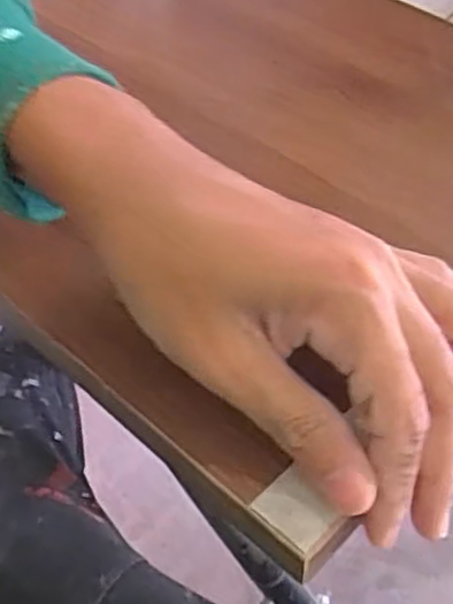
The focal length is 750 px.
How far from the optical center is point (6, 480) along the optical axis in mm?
540

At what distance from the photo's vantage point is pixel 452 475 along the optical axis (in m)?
0.25

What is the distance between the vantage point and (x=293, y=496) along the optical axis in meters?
0.25

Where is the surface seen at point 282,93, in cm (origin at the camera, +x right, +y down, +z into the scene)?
(3.0, -10.9, 39.7)

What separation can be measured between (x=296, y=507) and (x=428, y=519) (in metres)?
0.05

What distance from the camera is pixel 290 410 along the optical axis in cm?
23.1

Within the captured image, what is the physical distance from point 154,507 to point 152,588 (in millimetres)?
422

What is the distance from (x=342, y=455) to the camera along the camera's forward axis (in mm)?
233

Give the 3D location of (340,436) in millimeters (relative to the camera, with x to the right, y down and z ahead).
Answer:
(36, 42, 234)

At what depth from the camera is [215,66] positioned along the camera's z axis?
0.41 m

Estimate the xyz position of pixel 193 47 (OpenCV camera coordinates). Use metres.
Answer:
(-0.017, -0.140, 0.426)

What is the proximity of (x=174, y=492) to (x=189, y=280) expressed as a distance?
0.71 m

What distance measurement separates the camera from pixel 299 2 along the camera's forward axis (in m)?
0.46

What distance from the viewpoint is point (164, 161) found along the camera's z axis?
0.25m

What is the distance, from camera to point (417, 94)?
391mm

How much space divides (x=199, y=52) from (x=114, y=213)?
0.21m
